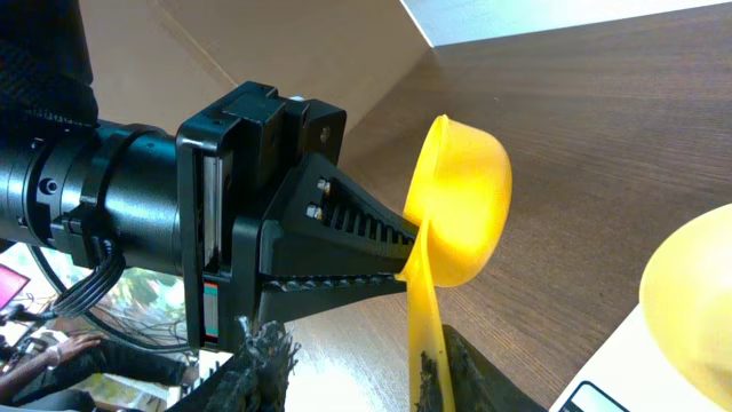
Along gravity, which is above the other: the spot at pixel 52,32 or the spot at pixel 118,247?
the spot at pixel 52,32
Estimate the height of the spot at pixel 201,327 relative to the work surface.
approximately 23 cm
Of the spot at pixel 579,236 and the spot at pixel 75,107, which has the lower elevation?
the spot at pixel 579,236
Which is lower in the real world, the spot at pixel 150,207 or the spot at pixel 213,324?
the spot at pixel 213,324
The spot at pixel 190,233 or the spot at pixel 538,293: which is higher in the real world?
the spot at pixel 190,233
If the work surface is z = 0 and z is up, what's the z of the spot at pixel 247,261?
approximately 24 cm
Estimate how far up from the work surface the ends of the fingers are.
approximately 23 cm
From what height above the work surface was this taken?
approximately 29 cm
